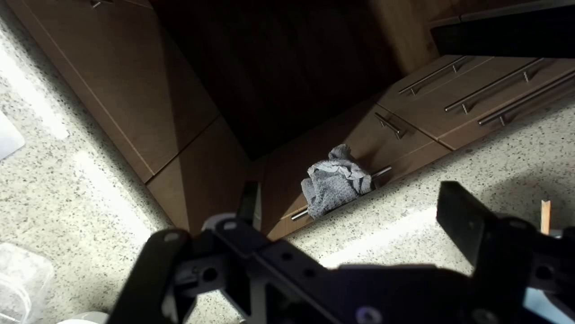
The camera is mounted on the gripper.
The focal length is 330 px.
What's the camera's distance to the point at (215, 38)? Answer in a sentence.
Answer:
The point at (215, 38) has a depth from the camera of 1.211 m.
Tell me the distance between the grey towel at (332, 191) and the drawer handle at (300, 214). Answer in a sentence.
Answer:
The straight-line distance between the grey towel at (332, 191) and the drawer handle at (300, 214) is 0.073 m.
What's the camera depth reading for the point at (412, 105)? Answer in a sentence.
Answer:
The point at (412, 105) appears at a camera distance of 0.880 m.
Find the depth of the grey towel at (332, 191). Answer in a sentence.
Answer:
The depth of the grey towel at (332, 191) is 0.586 m.
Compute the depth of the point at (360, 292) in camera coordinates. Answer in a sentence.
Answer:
The point at (360, 292) appears at a camera distance of 0.077 m.
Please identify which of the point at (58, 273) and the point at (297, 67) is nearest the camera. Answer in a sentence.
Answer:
Measured from the camera, the closer of the point at (58, 273) and the point at (297, 67) is the point at (58, 273).
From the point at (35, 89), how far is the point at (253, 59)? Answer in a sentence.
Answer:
The direct distance between the point at (35, 89) and the point at (253, 59) works out to 0.864 m.
